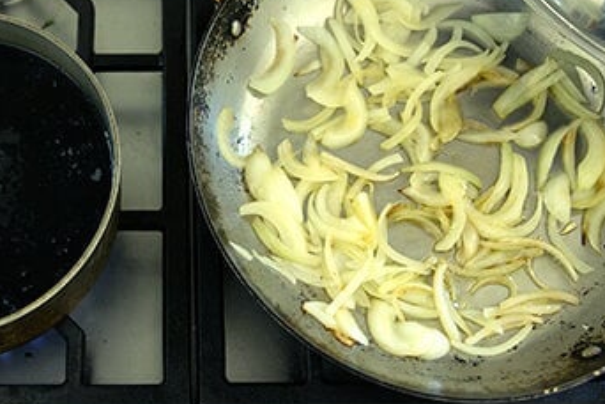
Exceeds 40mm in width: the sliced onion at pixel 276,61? no
